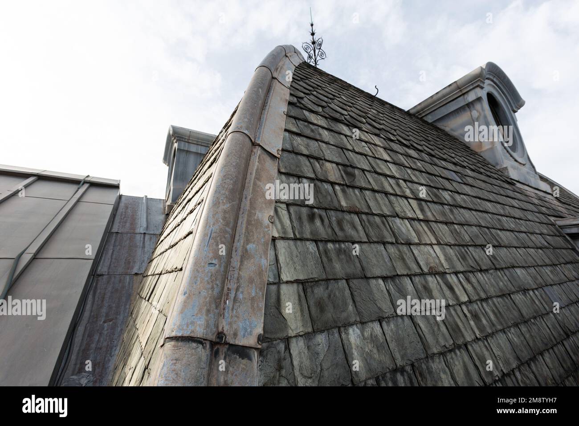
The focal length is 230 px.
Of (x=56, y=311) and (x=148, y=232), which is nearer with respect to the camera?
(x=56, y=311)

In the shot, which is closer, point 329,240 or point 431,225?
point 329,240

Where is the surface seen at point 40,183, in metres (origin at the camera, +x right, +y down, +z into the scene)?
(-4.90, -0.58, 4.43)

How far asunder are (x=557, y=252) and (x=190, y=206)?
6458 mm

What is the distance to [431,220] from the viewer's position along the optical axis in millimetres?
2625

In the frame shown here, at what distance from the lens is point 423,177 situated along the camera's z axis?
3.26 meters

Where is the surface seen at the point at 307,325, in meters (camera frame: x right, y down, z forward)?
(0.10, 0.61, 1.22)

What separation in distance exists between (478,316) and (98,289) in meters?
4.21

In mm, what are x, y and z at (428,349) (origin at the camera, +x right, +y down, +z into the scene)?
(934, 916, 1517)

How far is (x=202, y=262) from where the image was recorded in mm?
1073

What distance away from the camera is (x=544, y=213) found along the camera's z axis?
221 inches

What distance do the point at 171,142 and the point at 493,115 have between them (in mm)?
11286

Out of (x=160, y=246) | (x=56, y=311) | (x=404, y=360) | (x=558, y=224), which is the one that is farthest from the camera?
(x=558, y=224)

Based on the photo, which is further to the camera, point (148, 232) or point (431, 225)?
point (148, 232)

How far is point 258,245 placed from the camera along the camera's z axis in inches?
51.3

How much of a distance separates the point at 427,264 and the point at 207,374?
2007mm

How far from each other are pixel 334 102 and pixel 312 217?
2446 millimetres

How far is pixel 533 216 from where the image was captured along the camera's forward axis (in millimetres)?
5043

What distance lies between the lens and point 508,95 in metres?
8.69

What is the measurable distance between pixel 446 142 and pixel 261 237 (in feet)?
21.5

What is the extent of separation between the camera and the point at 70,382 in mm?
2066

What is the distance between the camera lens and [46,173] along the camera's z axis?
4.76 m

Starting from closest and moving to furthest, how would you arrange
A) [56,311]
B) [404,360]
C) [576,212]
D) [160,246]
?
[404,360]
[56,311]
[160,246]
[576,212]
